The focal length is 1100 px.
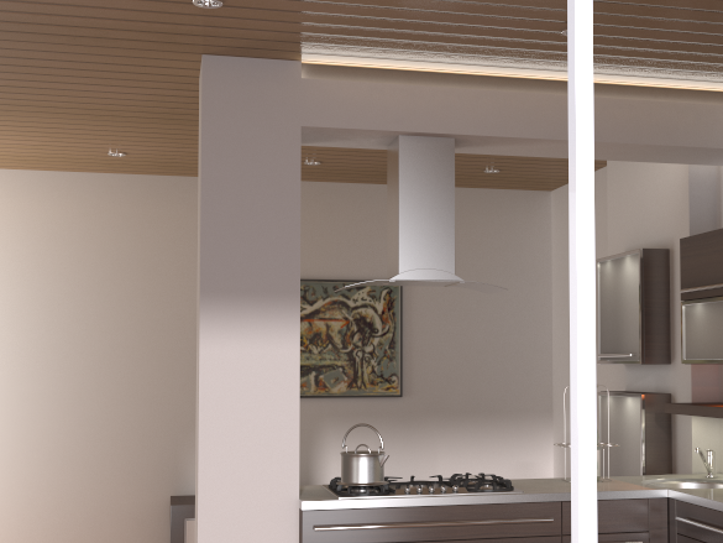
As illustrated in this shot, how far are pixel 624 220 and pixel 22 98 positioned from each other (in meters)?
3.24

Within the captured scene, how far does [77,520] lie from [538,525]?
12.0 ft

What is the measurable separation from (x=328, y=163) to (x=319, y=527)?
306 centimetres

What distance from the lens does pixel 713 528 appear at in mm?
4164

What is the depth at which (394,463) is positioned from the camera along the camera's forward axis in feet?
24.6

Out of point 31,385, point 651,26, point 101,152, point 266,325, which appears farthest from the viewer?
point 31,385

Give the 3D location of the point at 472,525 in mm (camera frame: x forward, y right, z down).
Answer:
(4477, 459, 1047)

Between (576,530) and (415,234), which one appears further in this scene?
(415,234)

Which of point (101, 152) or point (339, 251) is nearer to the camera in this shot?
point (101, 152)

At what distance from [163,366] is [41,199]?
1.32 meters

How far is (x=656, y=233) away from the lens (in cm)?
575

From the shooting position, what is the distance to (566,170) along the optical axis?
7.00 meters

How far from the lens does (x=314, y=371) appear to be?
7.44 m

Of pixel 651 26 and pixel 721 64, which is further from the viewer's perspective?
pixel 721 64

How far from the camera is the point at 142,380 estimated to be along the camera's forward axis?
7255 mm

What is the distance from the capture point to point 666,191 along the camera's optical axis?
5.65 m

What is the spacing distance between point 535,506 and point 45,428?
3768 millimetres

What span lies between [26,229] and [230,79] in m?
3.16

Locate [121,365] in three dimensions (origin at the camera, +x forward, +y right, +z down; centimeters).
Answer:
(724, -155, 61)

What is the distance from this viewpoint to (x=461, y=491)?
454 centimetres

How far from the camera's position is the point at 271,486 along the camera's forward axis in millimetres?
4429

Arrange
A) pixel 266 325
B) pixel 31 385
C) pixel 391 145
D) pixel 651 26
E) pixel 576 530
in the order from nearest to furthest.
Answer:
pixel 576 530, pixel 651 26, pixel 266 325, pixel 391 145, pixel 31 385

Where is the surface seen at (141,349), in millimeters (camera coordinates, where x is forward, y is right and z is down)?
(7270, -1425, 510)
